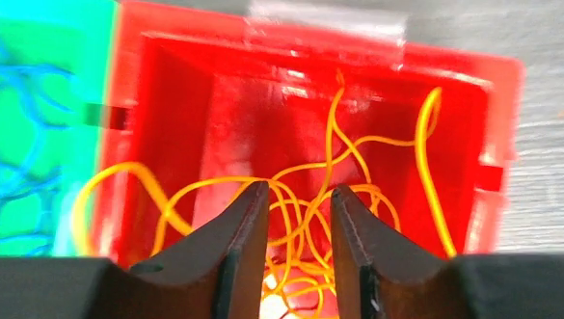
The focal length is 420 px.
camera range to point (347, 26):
12.1 centimetres
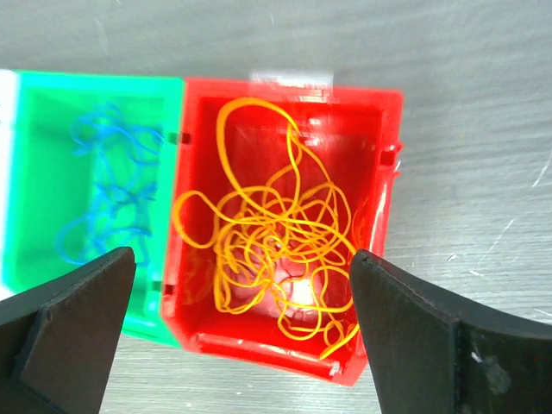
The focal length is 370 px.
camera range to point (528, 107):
26.1 centimetres
